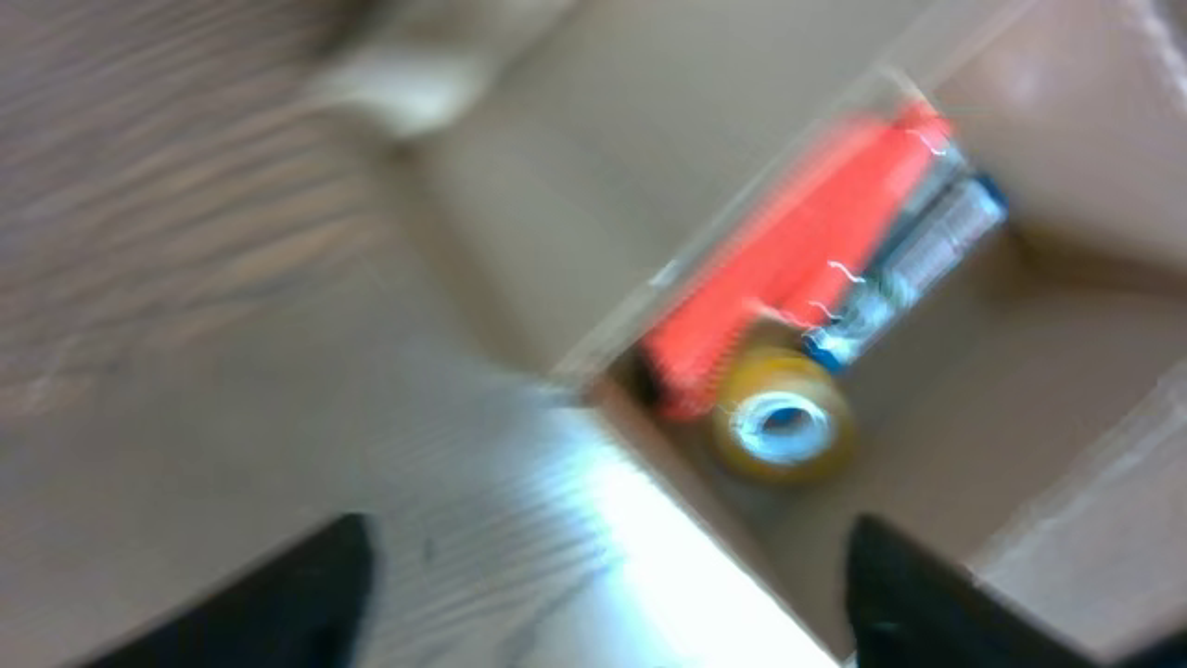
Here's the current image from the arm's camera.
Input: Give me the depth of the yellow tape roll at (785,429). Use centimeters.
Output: 27.4 centimeters.
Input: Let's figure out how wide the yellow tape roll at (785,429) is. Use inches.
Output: 2.6 inches, roughly.
